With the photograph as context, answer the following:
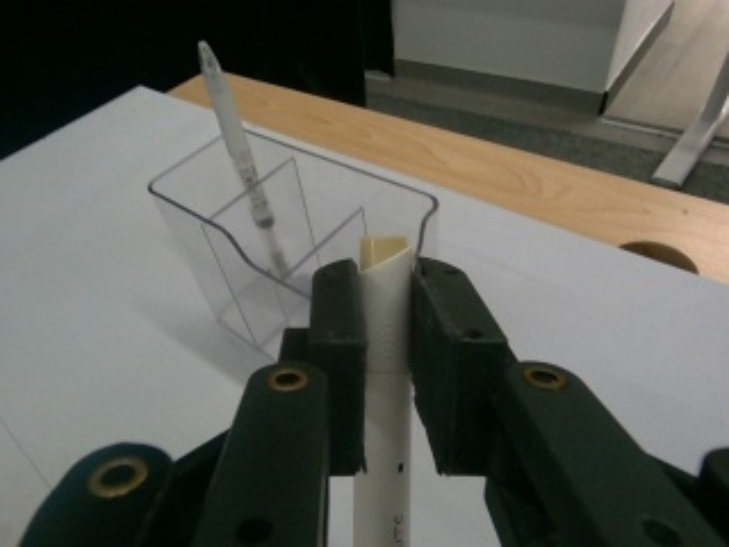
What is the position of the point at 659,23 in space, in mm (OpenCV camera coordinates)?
(1064, -902, 1828)

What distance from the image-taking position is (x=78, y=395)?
10.74 inches

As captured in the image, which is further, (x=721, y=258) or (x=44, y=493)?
(x=721, y=258)

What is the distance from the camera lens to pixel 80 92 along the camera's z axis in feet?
3.108

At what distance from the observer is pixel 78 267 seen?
0.351m

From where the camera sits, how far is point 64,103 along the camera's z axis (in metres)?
0.924

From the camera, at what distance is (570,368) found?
0.833 feet

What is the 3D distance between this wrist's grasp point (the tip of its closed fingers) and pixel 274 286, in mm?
98

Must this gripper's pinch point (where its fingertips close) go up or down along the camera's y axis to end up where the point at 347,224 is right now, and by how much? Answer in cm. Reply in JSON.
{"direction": "up", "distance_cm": 2.9}

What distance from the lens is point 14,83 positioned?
0.837 metres

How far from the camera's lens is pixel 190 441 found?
24.6cm

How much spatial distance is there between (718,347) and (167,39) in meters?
1.177

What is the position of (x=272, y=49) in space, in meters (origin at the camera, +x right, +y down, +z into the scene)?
(-0.262, -0.636, 1.388)

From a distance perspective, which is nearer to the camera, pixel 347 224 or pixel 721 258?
pixel 347 224

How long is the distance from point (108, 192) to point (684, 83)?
1828 mm

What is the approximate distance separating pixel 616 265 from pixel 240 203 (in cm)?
22.0

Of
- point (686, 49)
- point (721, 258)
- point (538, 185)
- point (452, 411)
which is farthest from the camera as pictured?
point (686, 49)

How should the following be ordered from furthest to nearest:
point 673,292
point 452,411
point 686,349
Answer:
point 673,292 → point 686,349 → point 452,411

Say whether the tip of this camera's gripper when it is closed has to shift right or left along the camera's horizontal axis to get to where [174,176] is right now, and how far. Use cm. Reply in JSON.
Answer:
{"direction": "left", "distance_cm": 9.6}

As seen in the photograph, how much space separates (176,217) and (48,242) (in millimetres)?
216

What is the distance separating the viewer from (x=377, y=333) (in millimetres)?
98

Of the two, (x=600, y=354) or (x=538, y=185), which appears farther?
(x=538, y=185)

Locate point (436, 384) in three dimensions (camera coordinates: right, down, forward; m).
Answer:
(0.012, 0.018, 0.082)

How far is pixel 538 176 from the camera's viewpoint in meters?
0.398

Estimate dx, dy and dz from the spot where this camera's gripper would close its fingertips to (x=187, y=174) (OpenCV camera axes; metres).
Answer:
(-0.091, -0.056, 0.129)

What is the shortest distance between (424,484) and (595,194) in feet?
0.853

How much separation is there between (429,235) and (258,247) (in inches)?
3.78
